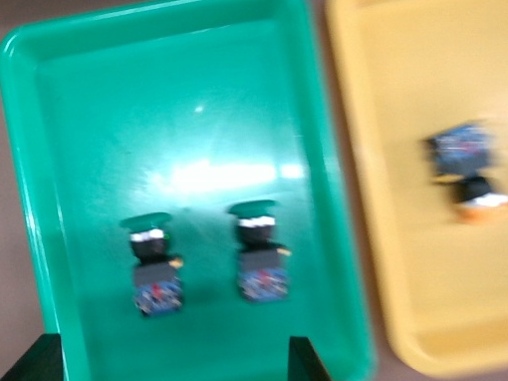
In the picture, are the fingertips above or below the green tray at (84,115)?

Below

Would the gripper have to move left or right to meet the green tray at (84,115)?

Left

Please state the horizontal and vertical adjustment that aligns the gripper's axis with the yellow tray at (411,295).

Right by 18.9 centimeters; down by 3.6 centimeters

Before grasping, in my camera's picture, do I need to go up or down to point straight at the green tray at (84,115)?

Up

